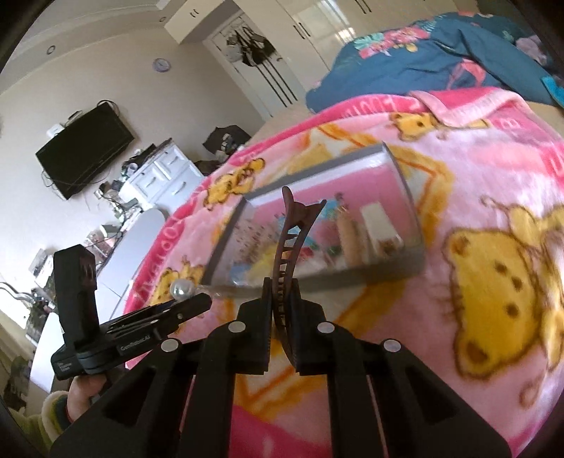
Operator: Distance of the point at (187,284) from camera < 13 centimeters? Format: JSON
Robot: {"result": false}
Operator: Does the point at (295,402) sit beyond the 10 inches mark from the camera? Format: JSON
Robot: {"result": false}
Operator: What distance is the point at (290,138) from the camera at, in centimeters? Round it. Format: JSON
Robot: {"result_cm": 60}
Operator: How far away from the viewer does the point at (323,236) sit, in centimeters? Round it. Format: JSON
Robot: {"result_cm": 24}
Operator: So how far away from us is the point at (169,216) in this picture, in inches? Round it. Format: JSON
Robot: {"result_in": 54}
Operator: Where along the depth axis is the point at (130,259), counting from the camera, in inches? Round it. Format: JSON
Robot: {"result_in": 41}
